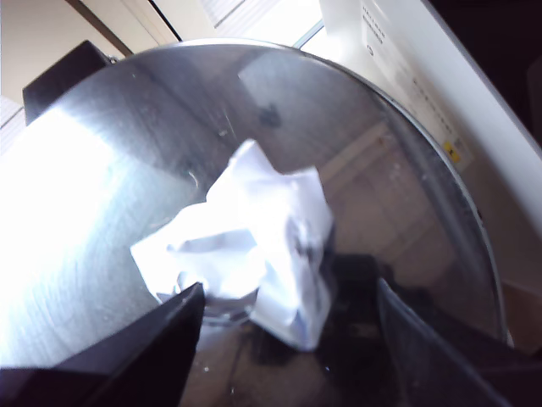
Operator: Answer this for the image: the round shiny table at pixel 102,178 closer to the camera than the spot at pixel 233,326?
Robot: No.
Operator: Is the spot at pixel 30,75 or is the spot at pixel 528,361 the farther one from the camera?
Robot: The spot at pixel 30,75.
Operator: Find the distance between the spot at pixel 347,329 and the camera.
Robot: 0.17 meters.
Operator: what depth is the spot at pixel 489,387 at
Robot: 0.07 meters.
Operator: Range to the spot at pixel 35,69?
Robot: 0.34 meters.
